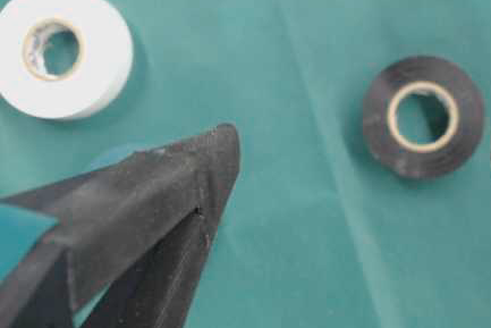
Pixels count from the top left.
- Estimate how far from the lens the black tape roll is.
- 39.4cm
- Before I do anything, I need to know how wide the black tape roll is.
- 6.5cm
